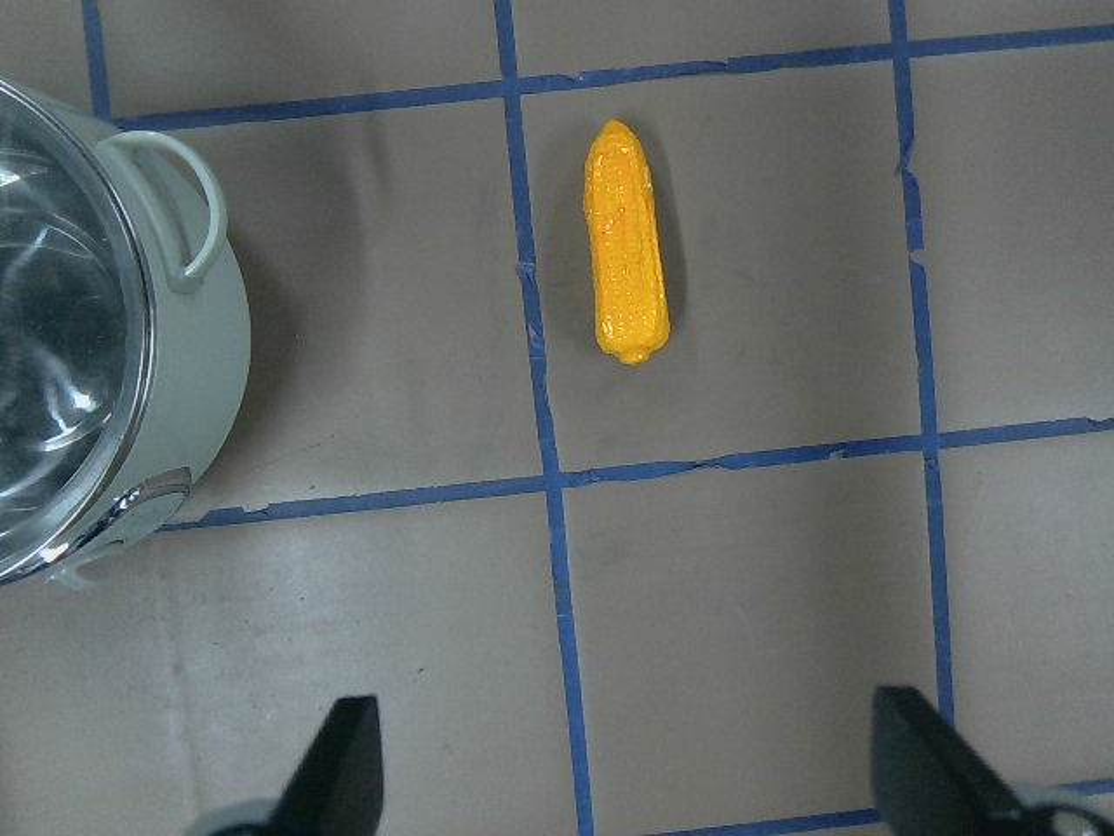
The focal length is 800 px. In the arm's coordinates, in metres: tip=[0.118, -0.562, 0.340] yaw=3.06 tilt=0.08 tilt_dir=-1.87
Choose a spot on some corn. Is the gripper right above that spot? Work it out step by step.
Corn: at (632, 314)
Spot straight below the gripper: (573, 507)
Offset right in the image ~ 0.034 m
Offset up in the image ~ 0.113 m
Image right, in the arm's axes = (cos(yaw), sin(yaw)) = (cos(3.06), sin(3.06)) = (-0.997, 0.082)
Image up, in the arm's axes = (-sin(yaw), cos(yaw)) = (-0.082, -0.997)
Move = offset right * image right + offset up * image up = 0.034 * (-0.997, 0.082) + 0.113 * (-0.082, -0.997) = (-0.043, -0.110) m
Target = tip + move = (0.118, -0.562) + (-0.043, -0.110) = (0.075, -0.672) m
Distance to move = sqrt((-0.043)**2 + (-0.110)**2) = 0.118 m
Lined up (within 0.02 m)? 0.118 >= 0.02, so no
